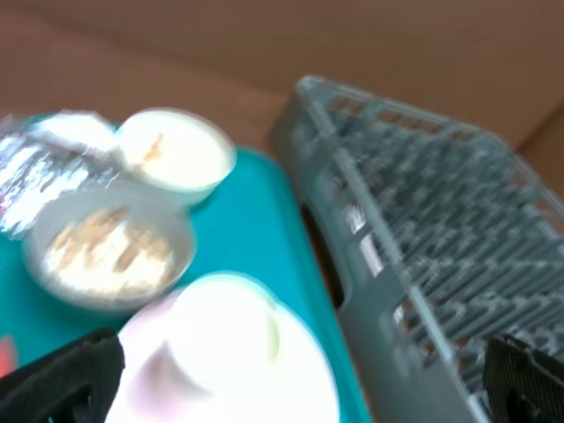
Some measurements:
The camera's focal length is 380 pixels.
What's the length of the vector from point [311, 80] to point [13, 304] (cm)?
Around 43.7 centimetres.
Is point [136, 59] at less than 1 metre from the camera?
Yes.
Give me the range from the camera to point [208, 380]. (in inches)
Around 8.8 inches.
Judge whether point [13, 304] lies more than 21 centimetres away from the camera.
Yes.
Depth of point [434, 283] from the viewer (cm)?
Around 48.7 centimetres.
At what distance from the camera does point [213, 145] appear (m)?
Around 0.455 metres.
